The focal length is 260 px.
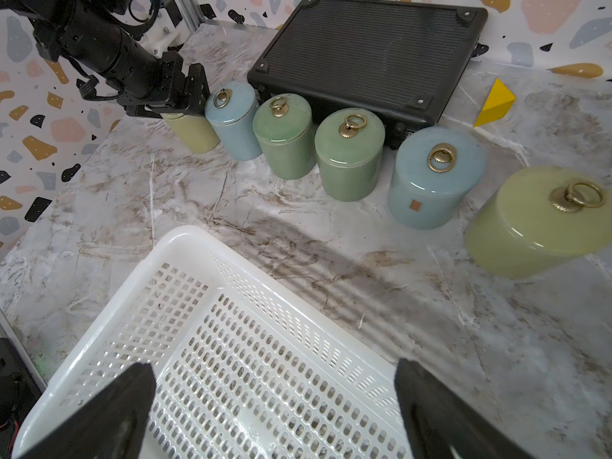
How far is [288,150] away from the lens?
0.336 m

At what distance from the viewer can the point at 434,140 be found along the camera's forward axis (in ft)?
0.919

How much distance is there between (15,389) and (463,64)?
2.415 feet

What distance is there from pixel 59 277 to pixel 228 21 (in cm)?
62.5

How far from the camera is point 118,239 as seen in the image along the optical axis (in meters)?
0.408

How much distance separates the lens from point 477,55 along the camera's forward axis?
17.62 inches

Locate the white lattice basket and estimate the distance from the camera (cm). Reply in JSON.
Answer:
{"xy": [185, 234], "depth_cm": 26.8}

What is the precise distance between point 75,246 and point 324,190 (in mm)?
450

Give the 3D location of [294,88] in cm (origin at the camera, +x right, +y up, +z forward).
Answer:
(-1.9, 20.0, 39.1)

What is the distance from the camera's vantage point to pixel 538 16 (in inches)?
15.05

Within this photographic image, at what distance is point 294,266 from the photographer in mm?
347

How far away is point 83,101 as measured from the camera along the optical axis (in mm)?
509

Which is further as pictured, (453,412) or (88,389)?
(88,389)

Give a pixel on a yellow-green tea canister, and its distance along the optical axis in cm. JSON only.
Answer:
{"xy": [193, 131], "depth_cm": 40.3}

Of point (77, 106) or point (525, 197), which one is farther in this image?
point (77, 106)

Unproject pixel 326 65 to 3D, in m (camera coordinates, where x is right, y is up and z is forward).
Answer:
(0.028, 0.228, 0.391)

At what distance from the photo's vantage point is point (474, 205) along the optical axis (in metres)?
0.345

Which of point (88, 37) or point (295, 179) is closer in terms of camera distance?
point (88, 37)

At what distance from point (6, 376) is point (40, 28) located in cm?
42.8
